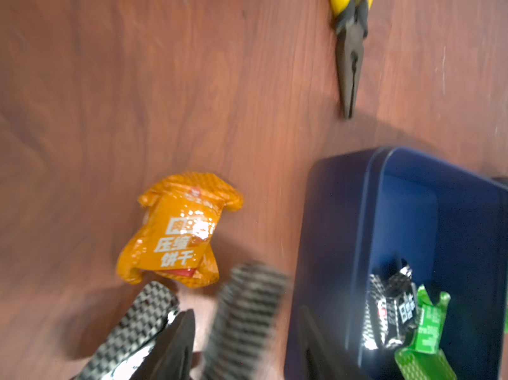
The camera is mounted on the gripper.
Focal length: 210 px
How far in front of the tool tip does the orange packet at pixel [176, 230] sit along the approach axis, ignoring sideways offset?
~25 mm
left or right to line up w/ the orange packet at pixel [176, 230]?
left
